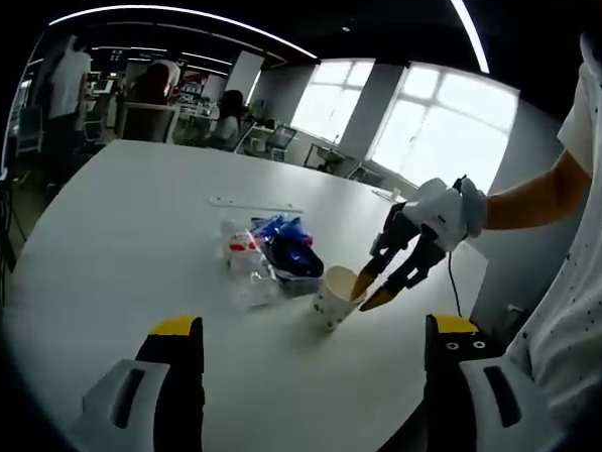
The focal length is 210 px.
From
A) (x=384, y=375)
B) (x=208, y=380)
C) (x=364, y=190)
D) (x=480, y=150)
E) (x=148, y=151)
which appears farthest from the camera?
(x=480, y=150)

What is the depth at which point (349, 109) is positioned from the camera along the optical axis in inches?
125.84

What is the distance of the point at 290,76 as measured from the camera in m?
4.557

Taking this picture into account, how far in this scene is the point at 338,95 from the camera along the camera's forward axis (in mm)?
3392

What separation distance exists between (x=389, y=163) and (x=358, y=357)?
9.325 ft

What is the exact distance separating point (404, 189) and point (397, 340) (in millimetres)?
2484

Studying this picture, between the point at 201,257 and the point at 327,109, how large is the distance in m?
4.050

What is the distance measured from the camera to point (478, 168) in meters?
1.678

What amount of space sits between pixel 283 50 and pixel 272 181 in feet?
17.360

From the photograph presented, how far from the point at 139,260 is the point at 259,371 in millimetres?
241

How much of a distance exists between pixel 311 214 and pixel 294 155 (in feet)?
11.285

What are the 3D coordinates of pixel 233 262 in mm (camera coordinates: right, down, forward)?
(-103, 55, 308)

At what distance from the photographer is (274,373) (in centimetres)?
20.5

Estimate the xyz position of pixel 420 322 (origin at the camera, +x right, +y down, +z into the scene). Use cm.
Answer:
(25.2, 20.6, 36.7)

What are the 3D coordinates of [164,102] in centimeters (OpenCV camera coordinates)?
(-94.2, -83.1, 104.6)

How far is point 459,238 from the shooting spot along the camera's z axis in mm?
178

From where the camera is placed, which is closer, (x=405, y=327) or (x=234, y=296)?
(x=234, y=296)

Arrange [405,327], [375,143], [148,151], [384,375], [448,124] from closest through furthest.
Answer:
[384,375], [405,327], [148,151], [448,124], [375,143]

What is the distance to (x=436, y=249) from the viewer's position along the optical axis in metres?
0.218

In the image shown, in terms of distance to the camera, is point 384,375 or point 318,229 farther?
point 318,229

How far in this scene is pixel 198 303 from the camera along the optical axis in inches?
9.96

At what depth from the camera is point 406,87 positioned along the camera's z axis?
7.629 ft

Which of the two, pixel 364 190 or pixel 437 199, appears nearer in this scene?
pixel 437 199
